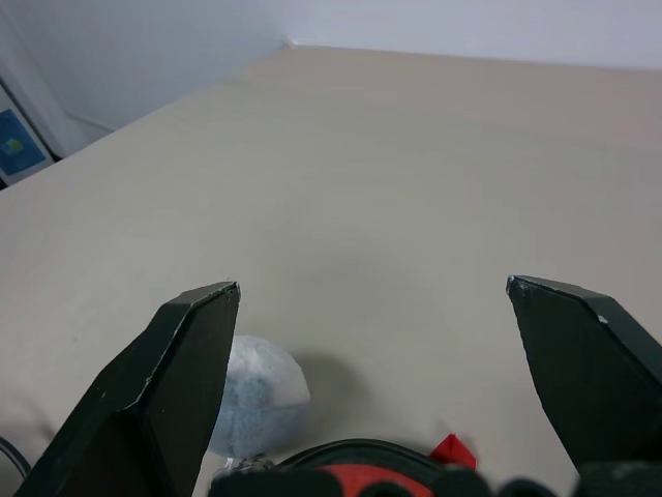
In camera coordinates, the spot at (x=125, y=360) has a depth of 6.5 cm.
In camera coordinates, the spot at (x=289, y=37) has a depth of 86.0 cm.
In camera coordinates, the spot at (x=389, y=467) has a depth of 19.7 cm.
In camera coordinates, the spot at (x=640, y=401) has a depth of 6.1 cm.
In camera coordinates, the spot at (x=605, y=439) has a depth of 6.8 cm.
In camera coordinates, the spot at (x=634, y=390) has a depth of 6.2 cm.
